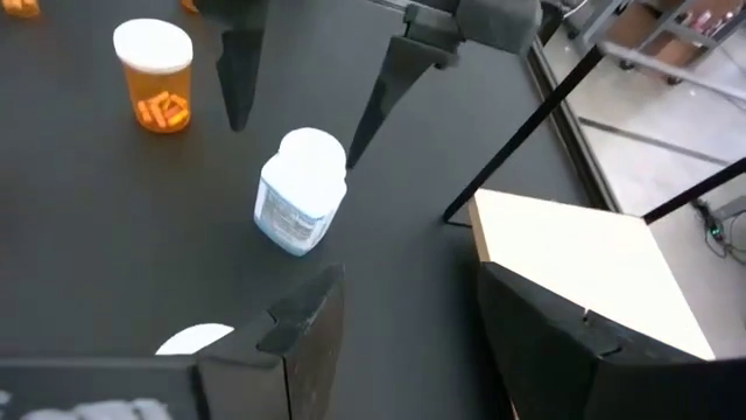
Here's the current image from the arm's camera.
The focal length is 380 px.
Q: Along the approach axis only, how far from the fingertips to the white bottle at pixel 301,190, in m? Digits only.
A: 0.118
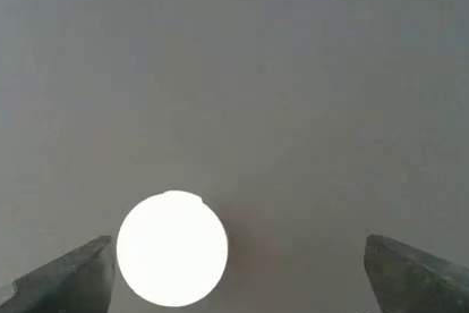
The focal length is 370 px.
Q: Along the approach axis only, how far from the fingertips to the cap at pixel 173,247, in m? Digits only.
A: 0.042
